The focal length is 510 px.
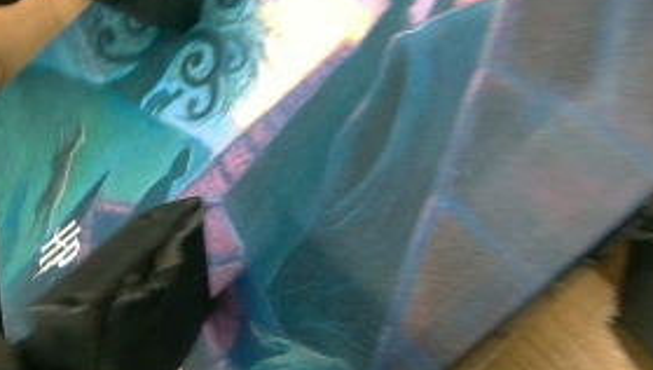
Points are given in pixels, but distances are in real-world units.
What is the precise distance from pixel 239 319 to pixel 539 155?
0.192 feet

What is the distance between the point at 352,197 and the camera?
9.0cm

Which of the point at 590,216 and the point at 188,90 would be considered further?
the point at 188,90

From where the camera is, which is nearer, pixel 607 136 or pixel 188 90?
pixel 607 136

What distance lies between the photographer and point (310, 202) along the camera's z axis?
3.67 inches

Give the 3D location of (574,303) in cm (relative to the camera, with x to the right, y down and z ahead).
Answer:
(5.2, 2.5, 10.3)

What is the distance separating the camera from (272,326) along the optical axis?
89mm

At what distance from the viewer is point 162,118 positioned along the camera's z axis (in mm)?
129

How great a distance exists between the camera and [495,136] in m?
0.082

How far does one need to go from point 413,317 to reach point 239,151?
49 mm

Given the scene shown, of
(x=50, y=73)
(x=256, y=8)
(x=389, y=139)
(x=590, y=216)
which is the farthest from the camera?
(x=50, y=73)

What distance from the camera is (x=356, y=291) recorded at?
0.274 ft

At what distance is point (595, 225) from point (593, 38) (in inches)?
1.24

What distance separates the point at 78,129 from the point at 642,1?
0.145 m

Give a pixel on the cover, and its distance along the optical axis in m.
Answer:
(368,144), 0.093 m

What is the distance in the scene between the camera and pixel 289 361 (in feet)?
0.281

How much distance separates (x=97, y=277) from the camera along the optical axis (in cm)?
6.7

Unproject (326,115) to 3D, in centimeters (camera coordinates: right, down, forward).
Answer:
(0.0, -1.3, 9.9)
